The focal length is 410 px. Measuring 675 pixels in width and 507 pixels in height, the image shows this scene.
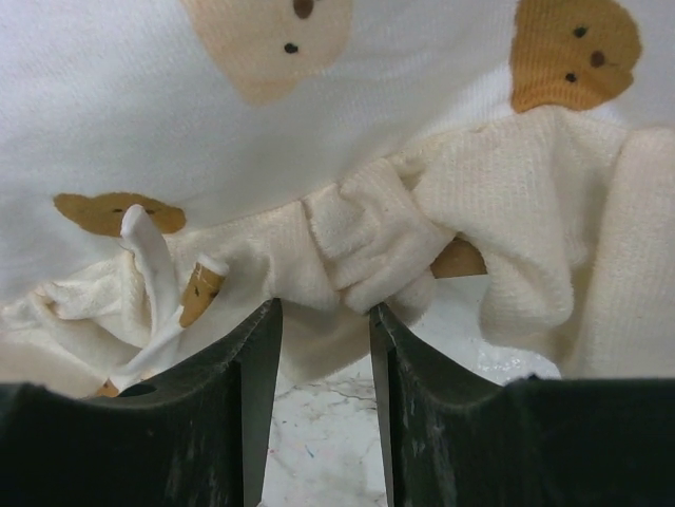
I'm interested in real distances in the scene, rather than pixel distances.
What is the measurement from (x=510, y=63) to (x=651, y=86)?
0.034 meters

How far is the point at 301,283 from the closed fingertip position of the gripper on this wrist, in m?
0.018

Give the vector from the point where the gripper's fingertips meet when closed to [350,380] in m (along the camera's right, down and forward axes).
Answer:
(0.013, 0.066, 0.135)

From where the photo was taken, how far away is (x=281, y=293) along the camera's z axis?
0.458 ft

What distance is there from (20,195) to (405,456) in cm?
12.5

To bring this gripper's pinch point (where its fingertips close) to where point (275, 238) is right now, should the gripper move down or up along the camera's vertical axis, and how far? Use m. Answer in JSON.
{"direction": "up", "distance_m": 0.025}

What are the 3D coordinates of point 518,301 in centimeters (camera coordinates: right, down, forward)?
(5.2, 1.3, 12.0)

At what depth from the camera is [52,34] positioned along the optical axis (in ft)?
0.288

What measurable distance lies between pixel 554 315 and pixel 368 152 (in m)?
0.071

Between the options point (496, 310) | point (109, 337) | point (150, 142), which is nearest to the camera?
point (150, 142)

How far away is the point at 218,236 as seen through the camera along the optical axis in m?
0.135

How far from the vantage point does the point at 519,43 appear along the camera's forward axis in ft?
0.348

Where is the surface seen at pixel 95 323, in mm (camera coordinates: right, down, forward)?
(-111, 30, 185)

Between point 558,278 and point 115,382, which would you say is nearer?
point 558,278

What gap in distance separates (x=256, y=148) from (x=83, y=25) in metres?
0.045

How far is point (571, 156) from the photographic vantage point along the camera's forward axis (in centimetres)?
11.6

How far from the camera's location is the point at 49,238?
13.5cm

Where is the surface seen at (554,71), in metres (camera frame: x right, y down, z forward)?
(0.058, -0.050, 0.110)

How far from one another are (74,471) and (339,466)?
0.285m

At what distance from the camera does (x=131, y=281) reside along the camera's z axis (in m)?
0.155

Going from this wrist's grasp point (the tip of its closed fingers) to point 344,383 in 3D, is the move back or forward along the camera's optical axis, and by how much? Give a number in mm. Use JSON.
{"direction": "forward", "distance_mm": 136}

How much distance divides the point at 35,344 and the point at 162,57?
0.583 ft

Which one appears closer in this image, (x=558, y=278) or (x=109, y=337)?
(x=558, y=278)

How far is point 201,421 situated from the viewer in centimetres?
6.6

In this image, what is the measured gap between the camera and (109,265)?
15.8 cm

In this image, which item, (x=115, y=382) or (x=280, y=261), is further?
(x=115, y=382)

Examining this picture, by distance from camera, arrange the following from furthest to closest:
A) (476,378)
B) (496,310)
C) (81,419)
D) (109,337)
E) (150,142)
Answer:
(109,337) → (496,310) → (150,142) → (476,378) → (81,419)
